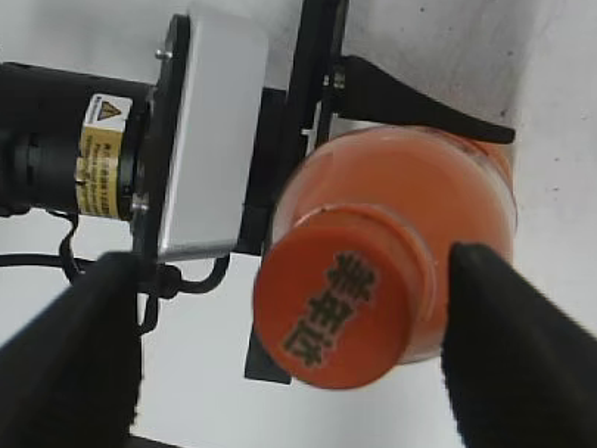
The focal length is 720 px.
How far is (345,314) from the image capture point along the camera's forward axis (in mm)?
131

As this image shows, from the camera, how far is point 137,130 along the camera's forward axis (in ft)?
0.891

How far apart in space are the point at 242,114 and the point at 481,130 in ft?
0.385

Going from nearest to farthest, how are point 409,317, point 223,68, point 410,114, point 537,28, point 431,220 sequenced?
point 409,317 < point 431,220 < point 223,68 < point 410,114 < point 537,28

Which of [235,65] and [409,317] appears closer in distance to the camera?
[409,317]

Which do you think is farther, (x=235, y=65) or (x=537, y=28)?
(x=537, y=28)

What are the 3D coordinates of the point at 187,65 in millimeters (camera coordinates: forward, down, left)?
(199, -44, 31)

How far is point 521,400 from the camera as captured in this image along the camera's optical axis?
89 millimetres

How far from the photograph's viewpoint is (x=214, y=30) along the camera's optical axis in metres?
0.199

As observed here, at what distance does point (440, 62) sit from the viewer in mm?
344

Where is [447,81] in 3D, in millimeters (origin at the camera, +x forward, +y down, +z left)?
(344, -69, -72)

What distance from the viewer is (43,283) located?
1.369 feet

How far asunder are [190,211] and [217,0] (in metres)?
0.197

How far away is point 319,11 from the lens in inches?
11.07

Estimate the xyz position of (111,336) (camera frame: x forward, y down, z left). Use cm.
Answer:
(10.4, 1.6, 2.6)

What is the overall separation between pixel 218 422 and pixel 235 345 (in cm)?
4.4

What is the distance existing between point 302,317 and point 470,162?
0.081 meters

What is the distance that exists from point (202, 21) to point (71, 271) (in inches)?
7.50

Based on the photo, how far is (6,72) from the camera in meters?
0.282

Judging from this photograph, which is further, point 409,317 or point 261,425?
point 261,425

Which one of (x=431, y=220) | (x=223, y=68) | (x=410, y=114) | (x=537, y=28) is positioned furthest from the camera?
(x=537, y=28)

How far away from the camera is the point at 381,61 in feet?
1.149

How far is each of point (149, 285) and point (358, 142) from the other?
0.563ft
